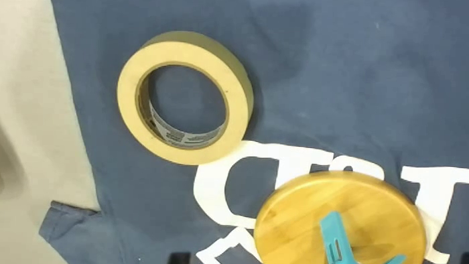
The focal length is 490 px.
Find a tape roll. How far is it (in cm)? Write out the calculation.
Pixel: (181, 48)
Opposite edges: (138, 50), (235, 147)
Apparent span = sqrt((235 - 138)^2 + (147 - 50)^2) = 137 px
Real span ≈ 11.1 cm
Distance = focal length * real span / apparent span = 490 * 11.1 / 137 = 39.7 cm
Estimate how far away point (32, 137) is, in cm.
50.4
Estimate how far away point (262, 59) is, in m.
0.390
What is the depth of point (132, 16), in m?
0.399
